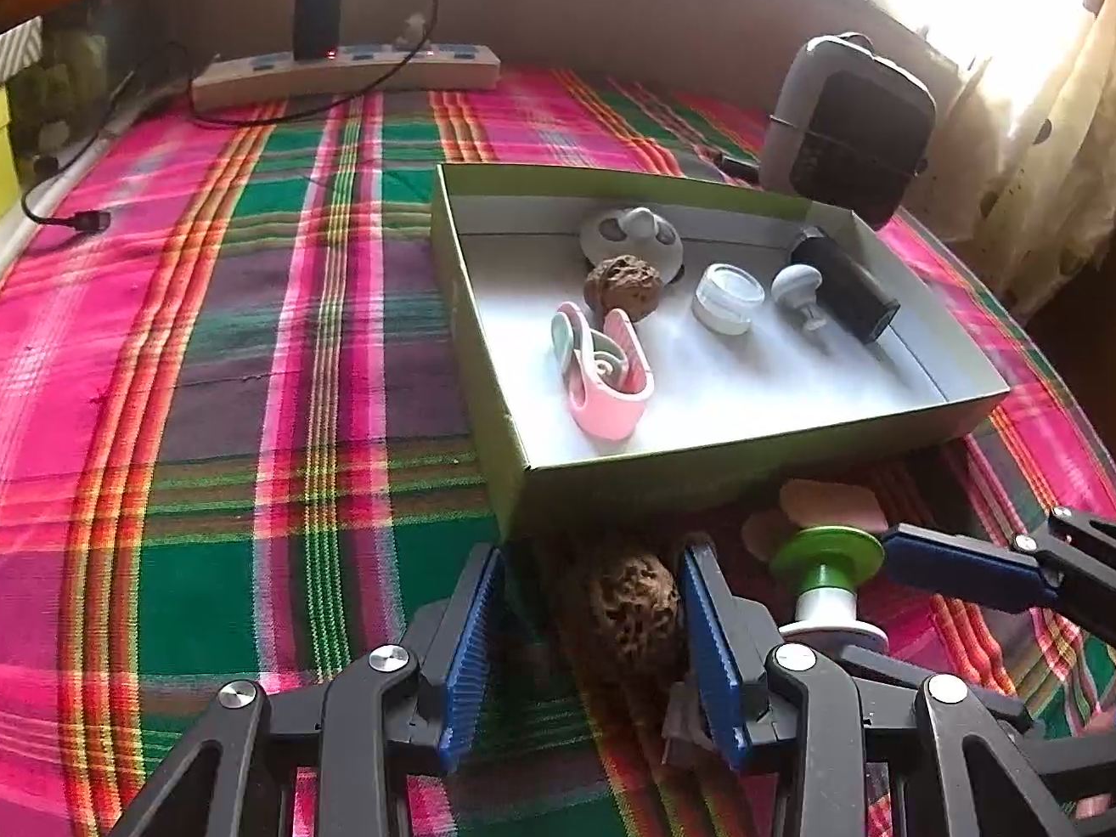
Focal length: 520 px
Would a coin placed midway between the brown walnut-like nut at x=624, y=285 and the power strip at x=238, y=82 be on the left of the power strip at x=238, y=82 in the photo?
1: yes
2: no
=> 2
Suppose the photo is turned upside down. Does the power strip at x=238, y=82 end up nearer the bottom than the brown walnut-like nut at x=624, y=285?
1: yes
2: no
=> 1
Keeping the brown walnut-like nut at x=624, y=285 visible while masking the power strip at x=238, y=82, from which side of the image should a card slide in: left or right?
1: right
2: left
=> 2
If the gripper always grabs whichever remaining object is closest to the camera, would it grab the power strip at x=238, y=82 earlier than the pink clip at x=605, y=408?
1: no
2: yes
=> 1
